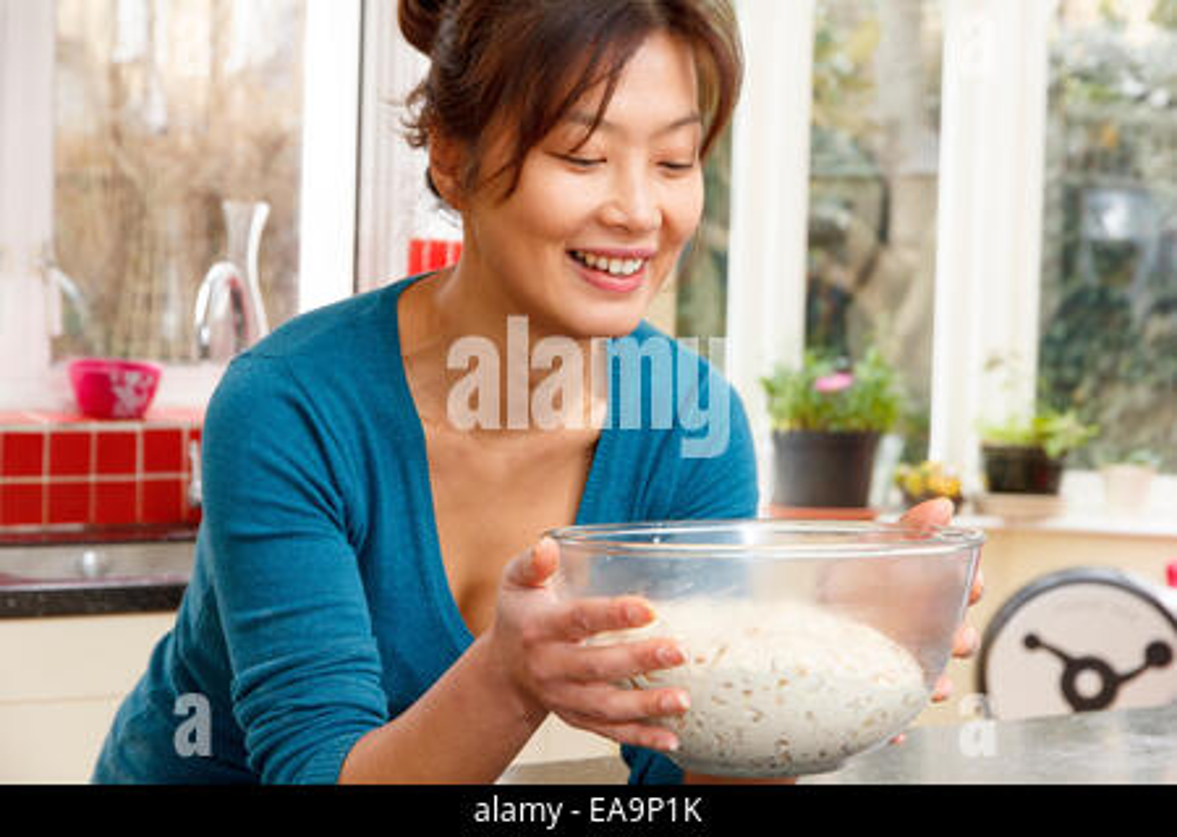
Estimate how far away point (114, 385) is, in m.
3.06
